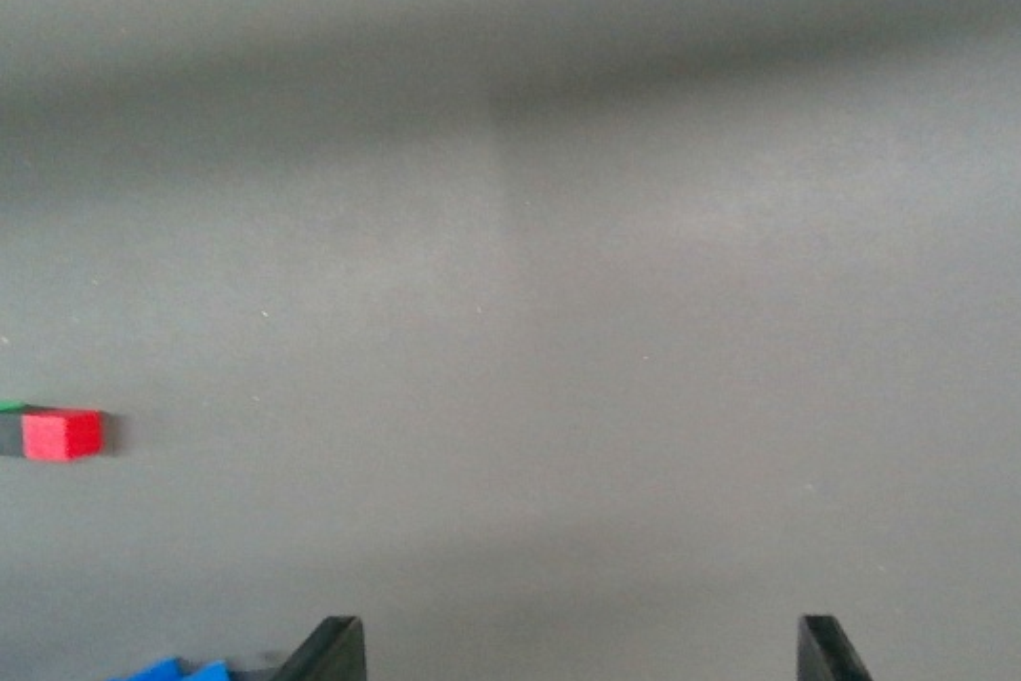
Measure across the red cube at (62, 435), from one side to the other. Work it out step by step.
Actual span ~ 4.1 cm
Opposite edges: (62, 411), (62, 460)
Apparent span = 460 - 411 = 49 px
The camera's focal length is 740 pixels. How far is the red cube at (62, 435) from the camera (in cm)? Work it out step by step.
Distance from the camera = focal length * actual span / apparent span = 740 * 4.1 / 49 = 61.9 cm
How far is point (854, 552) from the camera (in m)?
0.584
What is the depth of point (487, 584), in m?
0.609
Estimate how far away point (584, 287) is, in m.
0.579
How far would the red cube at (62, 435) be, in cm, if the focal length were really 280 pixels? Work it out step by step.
Distance from the camera = focal length * actual span / apparent span = 280 * 4.1 / 49 = 23.4 cm
